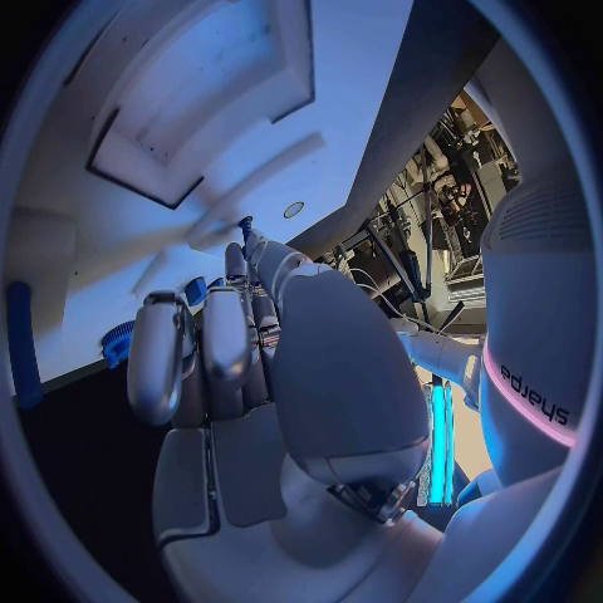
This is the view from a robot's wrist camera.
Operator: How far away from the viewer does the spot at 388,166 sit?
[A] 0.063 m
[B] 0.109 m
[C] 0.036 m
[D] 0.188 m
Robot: D
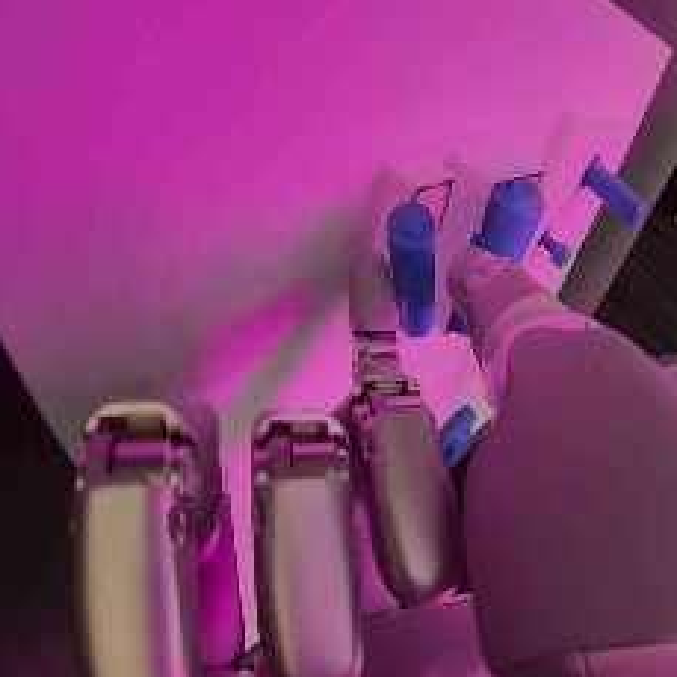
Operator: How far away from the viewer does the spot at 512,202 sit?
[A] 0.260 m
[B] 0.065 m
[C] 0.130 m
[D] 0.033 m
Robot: C
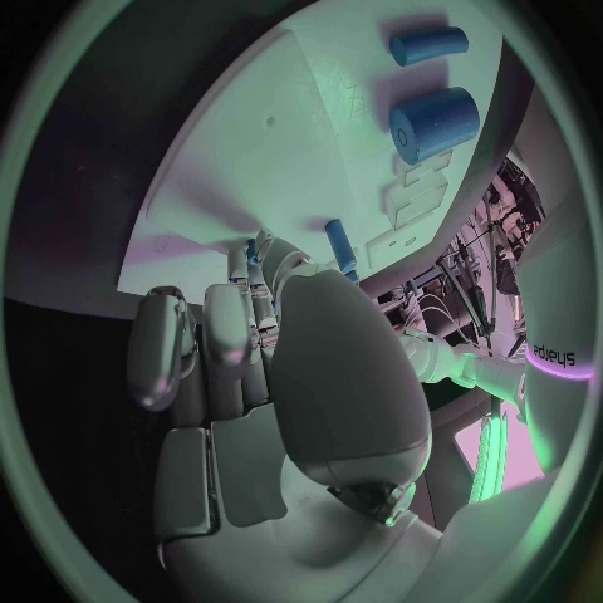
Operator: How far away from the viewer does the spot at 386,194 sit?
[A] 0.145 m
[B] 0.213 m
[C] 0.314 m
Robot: A
